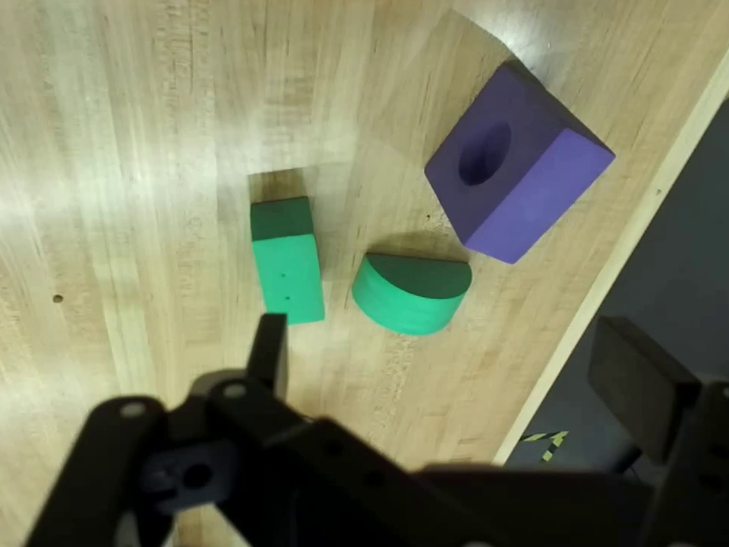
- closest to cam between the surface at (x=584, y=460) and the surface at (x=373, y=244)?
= surface at (x=373, y=244)
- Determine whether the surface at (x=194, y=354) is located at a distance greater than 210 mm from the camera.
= yes
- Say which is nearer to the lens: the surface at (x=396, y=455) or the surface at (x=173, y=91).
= surface at (x=173, y=91)
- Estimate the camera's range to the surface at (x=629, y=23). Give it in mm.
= 312
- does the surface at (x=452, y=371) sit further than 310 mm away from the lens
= yes
